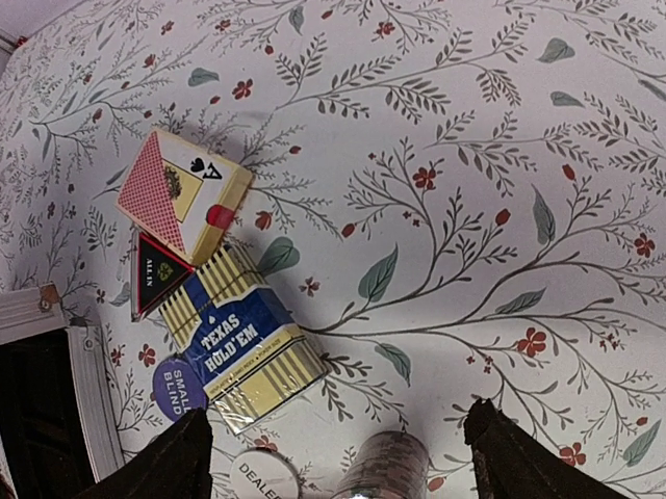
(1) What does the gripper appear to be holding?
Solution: nothing
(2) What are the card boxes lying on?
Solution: a white floral tablecloth
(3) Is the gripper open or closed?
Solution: The gripper is open.
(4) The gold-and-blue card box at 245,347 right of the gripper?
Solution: No
